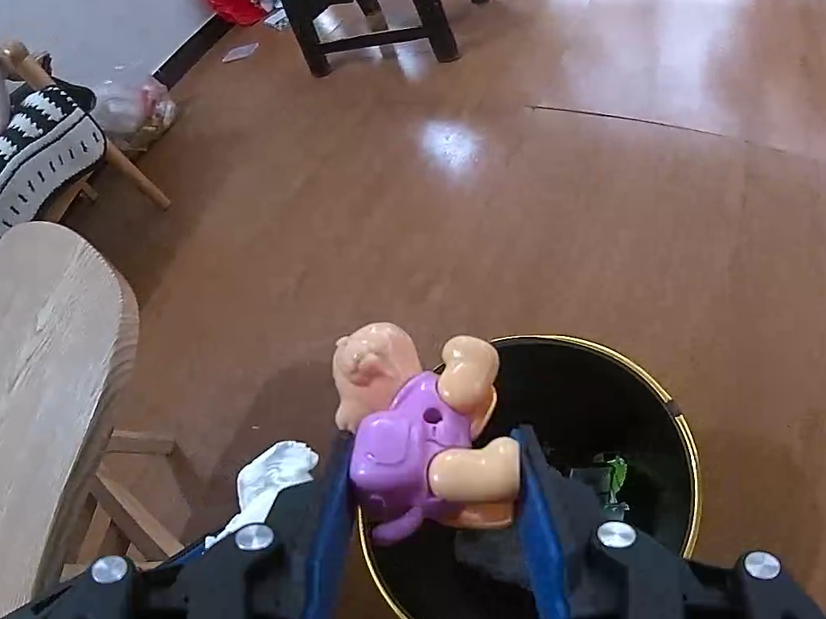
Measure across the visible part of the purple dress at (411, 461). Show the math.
Actual span ≈ 2.9 cm
Edge pixels: (384, 410), (442, 517)
Span in the image = √((442 − 384)² + (517 − 410)²) = 122 px
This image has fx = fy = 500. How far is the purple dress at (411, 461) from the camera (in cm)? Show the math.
Depth = focal length × actual span ÷ span in the image = 500 × 2.9 ÷ 122 = 11.9 cm
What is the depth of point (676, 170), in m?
0.714
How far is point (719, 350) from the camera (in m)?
0.566
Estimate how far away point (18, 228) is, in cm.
44.3
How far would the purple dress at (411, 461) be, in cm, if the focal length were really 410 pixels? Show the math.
Depth = focal length × actual span ÷ span in the image = 410 × 2.9 ÷ 122 = 9.7 cm
